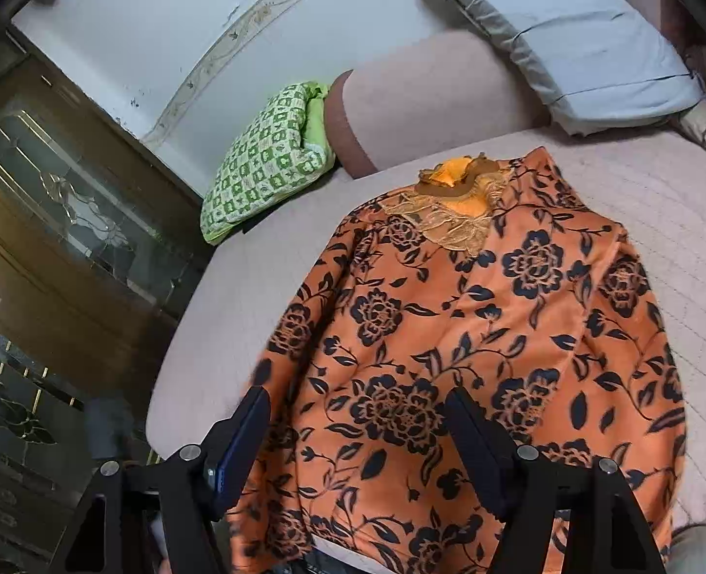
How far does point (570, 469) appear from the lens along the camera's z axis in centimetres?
6.2

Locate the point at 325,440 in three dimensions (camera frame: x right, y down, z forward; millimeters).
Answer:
(-31, 172, 307)

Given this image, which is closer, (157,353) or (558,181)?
(558,181)

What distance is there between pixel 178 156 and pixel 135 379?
0.96 metres

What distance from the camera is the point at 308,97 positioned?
0.73 meters

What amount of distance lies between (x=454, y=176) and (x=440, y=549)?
0.47m

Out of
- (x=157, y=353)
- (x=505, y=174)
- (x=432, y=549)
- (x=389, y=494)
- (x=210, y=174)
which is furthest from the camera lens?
(x=210, y=174)

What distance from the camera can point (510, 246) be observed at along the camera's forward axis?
0.994 feet

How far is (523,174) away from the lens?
12.85 inches

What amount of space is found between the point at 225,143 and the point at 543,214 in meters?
1.15

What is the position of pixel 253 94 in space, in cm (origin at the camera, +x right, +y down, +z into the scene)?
(-33.4, -66.6, 84.3)

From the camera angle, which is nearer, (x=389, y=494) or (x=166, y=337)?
(x=389, y=494)

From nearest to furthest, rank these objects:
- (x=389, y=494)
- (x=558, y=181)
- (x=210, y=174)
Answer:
(x=389, y=494) < (x=558, y=181) < (x=210, y=174)

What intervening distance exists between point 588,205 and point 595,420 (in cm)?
27.1

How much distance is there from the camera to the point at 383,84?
1.800 feet

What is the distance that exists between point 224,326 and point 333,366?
0.35 metres

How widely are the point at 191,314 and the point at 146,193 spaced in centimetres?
65.9

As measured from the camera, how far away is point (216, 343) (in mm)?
588

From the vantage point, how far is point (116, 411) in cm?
80.1

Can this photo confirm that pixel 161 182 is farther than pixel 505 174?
Yes

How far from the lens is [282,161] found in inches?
26.15

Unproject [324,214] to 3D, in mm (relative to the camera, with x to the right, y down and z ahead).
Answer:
(-61, -157, 641)

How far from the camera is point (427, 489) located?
0.724 ft
